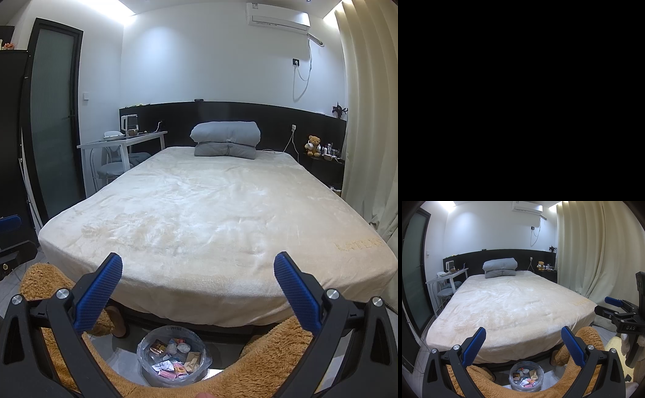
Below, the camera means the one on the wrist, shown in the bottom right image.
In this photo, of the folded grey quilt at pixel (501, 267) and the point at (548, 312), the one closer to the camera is the point at (548, 312).
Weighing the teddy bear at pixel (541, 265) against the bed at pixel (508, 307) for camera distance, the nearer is the bed.
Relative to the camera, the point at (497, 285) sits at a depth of 1174 mm.
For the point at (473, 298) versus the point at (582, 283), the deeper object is the point at (582, 283).
